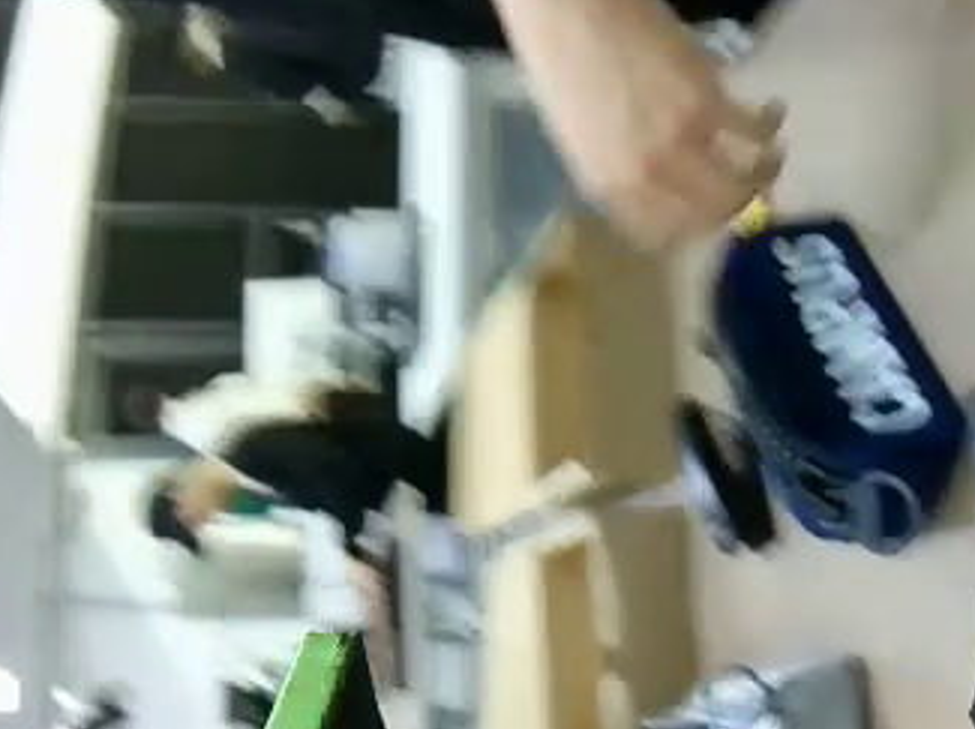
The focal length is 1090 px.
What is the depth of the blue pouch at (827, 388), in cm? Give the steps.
Physical size ~ 10.7 cm
Edge pixels: (750, 434), (919, 336)
Size in the image = sqrt((919 - 750)**2 + (434 - 336)**2) = 195 px
Depth = focal length * physical size / size in the image = 1090 * 10.7 / 195 = 59.8 cm
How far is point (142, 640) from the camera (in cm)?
529.5
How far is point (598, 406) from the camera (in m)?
0.879
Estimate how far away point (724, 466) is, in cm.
74.6
